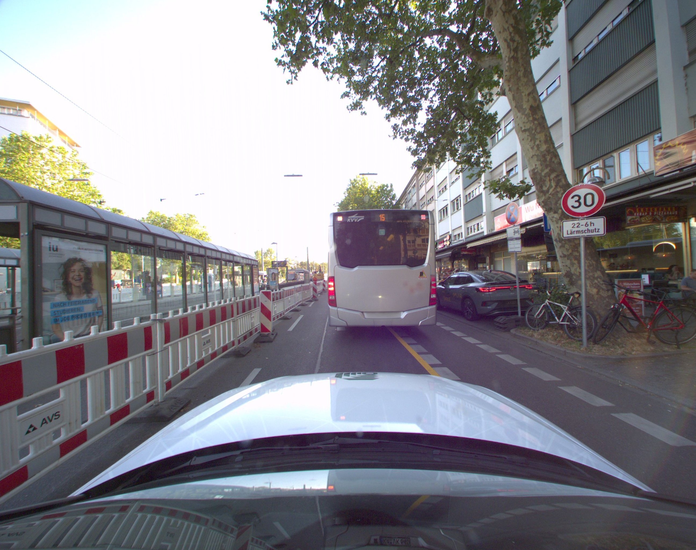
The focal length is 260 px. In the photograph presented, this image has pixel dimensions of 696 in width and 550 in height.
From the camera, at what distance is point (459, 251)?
23678 millimetres

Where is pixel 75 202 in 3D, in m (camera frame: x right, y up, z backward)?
(-5.32, 1.33, -4.99)

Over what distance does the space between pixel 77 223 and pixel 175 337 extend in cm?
345

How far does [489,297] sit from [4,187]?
33.4 ft

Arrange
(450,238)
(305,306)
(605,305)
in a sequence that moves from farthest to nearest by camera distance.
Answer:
1. (450,238)
2. (305,306)
3. (605,305)

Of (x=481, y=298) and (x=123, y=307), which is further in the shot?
(x=481, y=298)

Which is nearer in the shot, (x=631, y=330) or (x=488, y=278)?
(x=631, y=330)

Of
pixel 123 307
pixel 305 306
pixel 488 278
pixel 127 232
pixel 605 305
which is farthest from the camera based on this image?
pixel 305 306

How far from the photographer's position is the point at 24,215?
397 centimetres

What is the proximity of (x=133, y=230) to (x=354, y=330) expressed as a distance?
18.2ft

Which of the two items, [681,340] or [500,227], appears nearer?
[681,340]

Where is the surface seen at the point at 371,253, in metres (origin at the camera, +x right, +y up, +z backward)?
(0.41, 0.45, -5.91)

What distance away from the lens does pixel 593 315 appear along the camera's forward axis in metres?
4.90

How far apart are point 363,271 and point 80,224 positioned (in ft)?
17.7

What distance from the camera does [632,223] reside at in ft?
25.6

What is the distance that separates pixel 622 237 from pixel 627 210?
7.39 meters

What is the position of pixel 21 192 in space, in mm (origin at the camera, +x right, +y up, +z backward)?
(-5102, 1228, -4007)

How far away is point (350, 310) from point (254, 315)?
2.47 metres

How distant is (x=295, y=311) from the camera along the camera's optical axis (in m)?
11.2

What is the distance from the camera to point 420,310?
19.3ft

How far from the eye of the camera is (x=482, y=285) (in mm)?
7802

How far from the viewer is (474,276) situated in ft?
27.5

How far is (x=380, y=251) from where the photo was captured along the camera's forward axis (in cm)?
592
